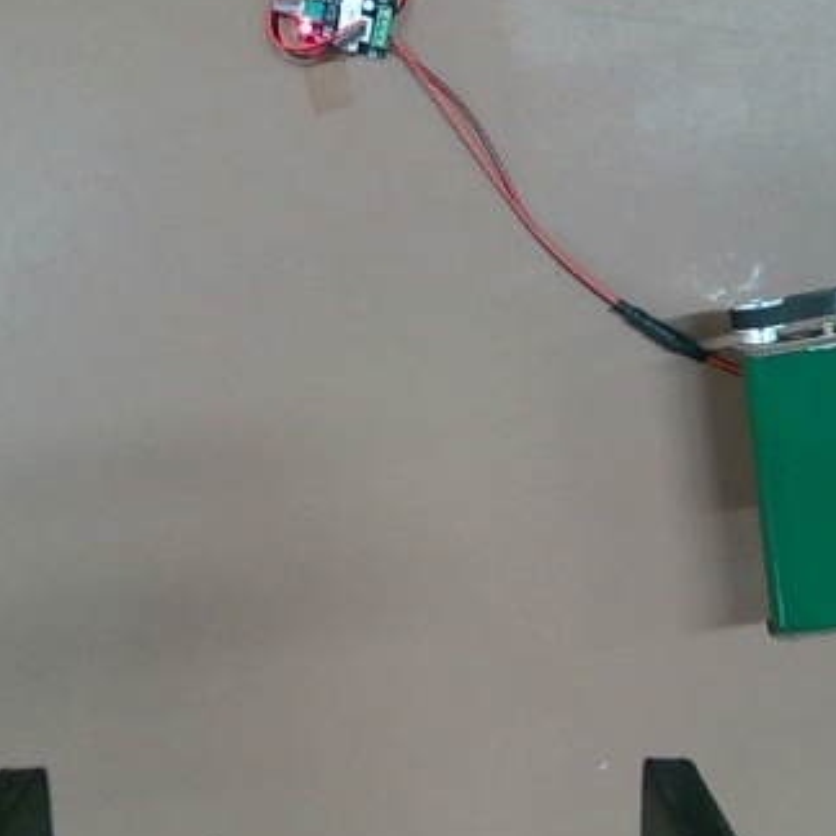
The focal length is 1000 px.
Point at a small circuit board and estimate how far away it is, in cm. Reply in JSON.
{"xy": [336, 9], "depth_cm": 53.1}
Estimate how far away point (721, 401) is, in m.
0.573
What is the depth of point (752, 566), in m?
0.590
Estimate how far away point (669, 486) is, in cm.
58.4
